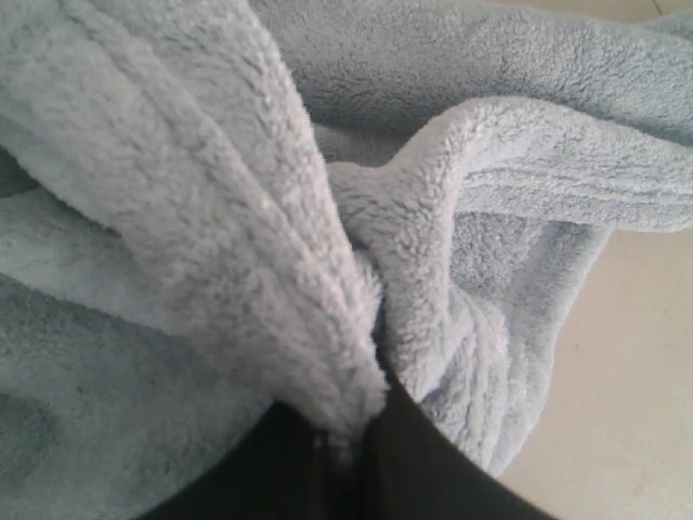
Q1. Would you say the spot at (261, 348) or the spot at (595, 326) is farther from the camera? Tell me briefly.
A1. The spot at (595, 326).

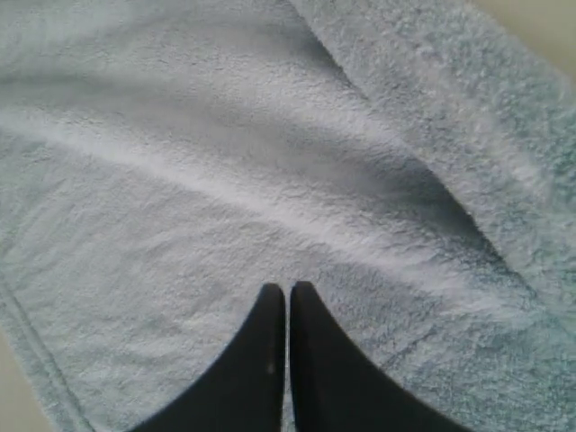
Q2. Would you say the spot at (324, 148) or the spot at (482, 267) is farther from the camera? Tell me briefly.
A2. The spot at (324, 148).

